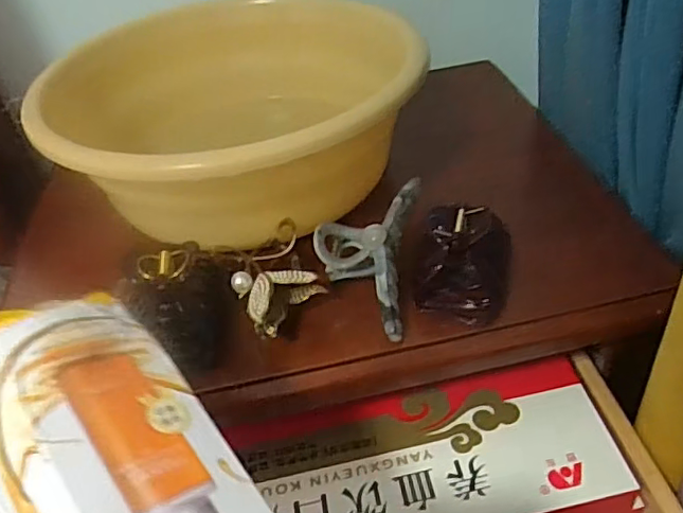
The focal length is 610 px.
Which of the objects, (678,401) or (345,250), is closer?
(678,401)

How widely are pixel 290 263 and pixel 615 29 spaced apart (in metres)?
0.287

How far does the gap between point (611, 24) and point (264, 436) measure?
0.381m

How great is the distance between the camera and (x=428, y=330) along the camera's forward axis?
393 mm

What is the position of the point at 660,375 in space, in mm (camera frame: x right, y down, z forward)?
(205, 77, 380)

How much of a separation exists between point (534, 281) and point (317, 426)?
0.186 metres

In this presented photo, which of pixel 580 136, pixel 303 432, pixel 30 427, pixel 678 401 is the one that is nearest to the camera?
pixel 30 427

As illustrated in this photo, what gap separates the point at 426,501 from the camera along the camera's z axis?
383 mm

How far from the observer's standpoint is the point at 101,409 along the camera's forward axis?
0.258m

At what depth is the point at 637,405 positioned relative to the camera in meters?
0.427

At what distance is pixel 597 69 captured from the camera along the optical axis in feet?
1.516

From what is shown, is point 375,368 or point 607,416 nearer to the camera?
point 375,368

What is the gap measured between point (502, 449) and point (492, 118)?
34.2 cm

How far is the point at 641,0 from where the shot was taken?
1.271 ft

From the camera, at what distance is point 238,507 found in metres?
0.249

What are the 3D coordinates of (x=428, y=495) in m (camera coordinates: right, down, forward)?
(0.056, 0.153, 0.386)

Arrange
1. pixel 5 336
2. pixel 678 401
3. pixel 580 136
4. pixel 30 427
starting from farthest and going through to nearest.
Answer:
pixel 580 136
pixel 678 401
pixel 5 336
pixel 30 427

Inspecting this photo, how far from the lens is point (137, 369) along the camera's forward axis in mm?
282

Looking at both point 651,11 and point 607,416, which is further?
point 607,416

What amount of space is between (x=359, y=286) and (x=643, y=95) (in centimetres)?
24.0

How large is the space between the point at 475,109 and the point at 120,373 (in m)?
0.467

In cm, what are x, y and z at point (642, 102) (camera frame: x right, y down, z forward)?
(21.3, -10.9, 41.8)

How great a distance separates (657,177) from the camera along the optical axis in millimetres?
431
